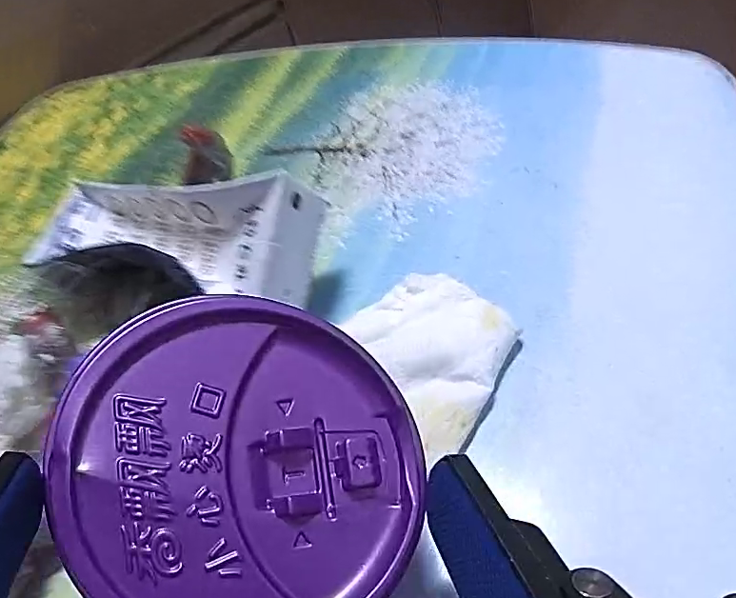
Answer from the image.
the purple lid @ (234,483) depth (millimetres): 105
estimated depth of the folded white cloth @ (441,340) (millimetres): 182
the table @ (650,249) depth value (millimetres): 205
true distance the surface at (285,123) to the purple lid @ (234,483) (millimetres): 256
